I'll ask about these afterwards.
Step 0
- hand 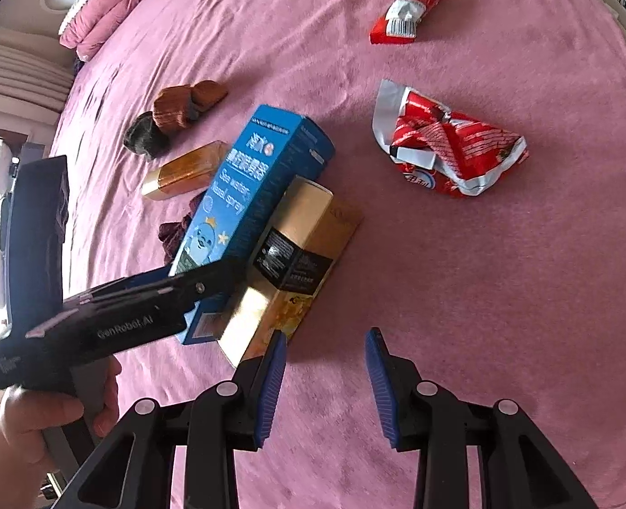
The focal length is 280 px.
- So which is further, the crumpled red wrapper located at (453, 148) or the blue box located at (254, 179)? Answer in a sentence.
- The blue box is the farther one.
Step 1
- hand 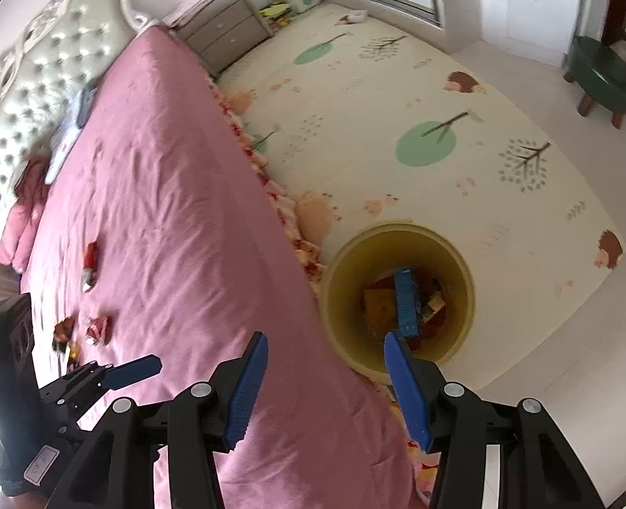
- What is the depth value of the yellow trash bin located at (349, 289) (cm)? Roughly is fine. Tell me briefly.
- 62 cm.
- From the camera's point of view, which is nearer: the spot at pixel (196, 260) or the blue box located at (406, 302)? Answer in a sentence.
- Pretty sure it's the spot at pixel (196, 260).
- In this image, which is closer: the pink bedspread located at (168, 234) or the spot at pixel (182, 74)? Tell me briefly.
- The pink bedspread located at (168, 234).
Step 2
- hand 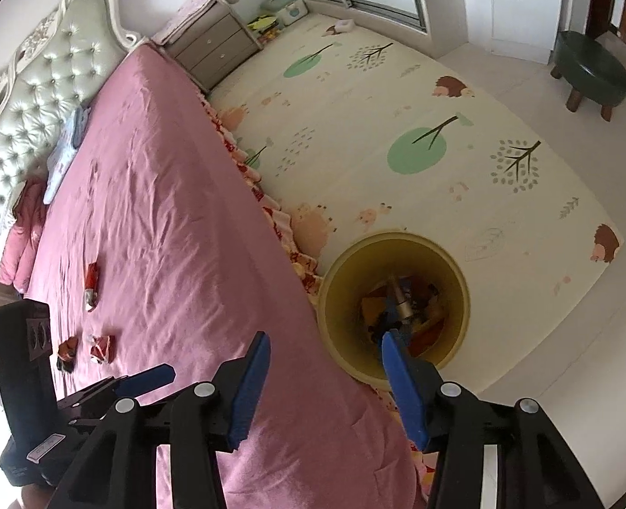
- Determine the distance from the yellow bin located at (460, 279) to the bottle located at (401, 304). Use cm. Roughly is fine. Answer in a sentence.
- They're about 24 cm apart.
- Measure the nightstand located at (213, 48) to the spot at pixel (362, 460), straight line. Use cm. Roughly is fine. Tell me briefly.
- approx 176 cm
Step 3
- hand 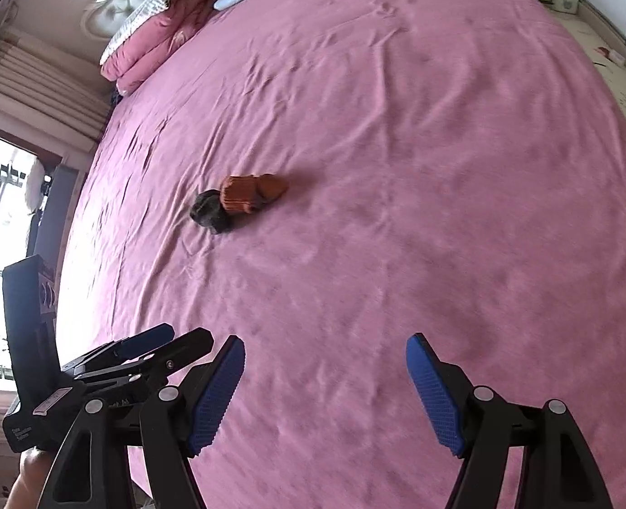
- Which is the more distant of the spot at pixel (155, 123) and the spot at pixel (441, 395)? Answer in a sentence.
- The spot at pixel (155, 123) lies farther out.
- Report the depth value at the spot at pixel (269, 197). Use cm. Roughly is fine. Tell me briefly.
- About 34 cm.
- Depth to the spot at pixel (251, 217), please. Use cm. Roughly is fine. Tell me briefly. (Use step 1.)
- 46 cm from the camera.
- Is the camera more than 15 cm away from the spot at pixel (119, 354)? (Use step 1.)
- Yep.
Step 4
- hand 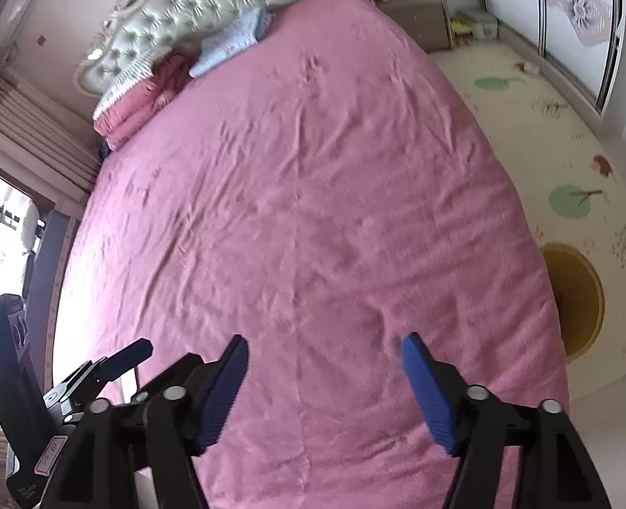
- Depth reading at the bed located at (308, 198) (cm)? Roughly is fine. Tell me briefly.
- 50 cm from the camera.
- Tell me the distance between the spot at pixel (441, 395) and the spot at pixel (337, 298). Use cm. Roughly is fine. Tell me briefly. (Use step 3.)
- Looks like 20 cm.
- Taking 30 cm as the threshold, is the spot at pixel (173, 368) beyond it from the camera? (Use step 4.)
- Nope.
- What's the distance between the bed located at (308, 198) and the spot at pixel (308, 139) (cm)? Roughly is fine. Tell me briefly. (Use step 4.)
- Just about 16 cm.
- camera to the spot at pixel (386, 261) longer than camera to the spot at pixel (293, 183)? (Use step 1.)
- Nope.
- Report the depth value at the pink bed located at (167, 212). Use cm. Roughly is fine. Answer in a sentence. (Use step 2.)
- It's 40 cm away.
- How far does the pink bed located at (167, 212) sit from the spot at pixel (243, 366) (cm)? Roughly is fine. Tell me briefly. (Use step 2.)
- roughly 39 cm
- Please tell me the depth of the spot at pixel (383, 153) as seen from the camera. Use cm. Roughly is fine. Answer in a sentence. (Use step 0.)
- It's 17 cm away.
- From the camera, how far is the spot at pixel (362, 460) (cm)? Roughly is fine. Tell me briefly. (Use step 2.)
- About 27 cm.
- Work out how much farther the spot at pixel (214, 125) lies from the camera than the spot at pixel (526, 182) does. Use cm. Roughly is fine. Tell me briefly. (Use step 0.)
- Roughly 12 cm.
